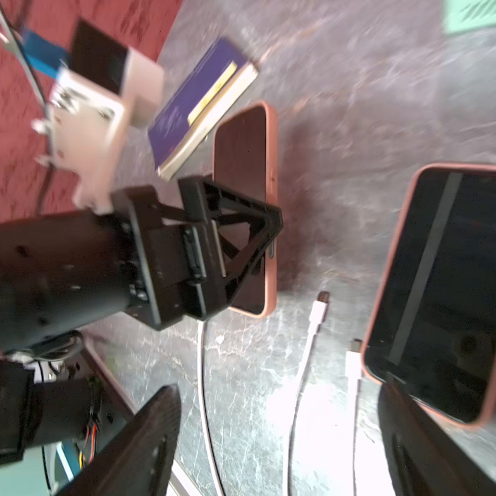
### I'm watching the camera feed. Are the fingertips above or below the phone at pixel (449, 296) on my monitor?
below

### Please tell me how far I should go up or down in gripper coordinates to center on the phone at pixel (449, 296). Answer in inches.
0.8 down

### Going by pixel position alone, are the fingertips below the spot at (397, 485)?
no

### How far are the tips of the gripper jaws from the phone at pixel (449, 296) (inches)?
5.5

